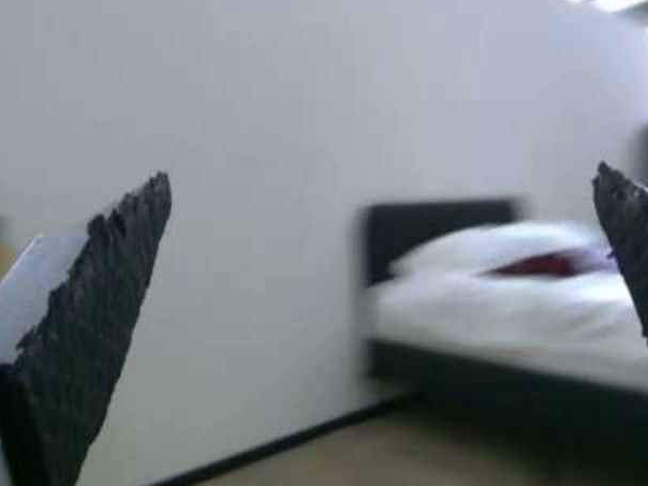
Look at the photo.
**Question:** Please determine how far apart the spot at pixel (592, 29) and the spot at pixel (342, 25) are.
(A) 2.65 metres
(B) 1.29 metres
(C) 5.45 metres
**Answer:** (A) 2.65 metres

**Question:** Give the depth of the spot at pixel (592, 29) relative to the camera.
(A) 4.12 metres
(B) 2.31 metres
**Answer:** (A) 4.12 metres

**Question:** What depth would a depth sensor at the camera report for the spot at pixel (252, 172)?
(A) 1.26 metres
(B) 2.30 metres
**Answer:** (B) 2.30 metres

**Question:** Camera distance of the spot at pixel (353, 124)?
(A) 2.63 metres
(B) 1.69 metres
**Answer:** (A) 2.63 metres

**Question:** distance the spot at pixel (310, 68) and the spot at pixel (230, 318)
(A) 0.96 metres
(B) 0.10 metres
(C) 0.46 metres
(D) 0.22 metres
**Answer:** (A) 0.96 metres

